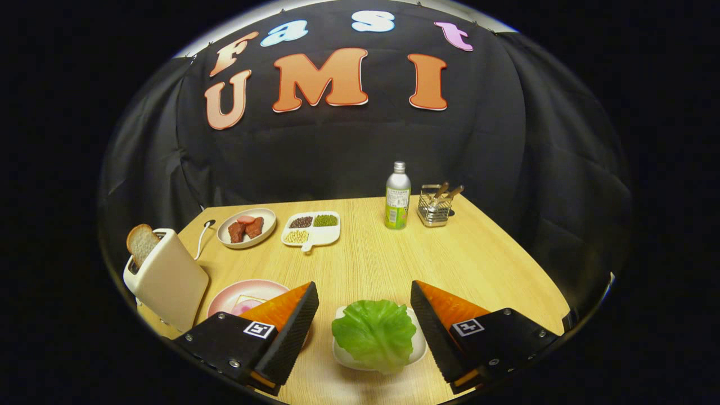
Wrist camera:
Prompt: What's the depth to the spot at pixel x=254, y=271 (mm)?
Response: About 318 millimetres.

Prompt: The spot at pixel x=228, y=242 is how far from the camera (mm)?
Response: About 395 millimetres.

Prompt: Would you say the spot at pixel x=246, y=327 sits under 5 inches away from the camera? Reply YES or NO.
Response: YES

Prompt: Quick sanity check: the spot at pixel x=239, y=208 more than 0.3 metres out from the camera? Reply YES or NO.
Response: YES

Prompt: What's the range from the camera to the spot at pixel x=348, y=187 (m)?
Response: Estimated at 0.741 metres.

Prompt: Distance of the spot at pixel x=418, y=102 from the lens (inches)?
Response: Approximately 21.4 inches.

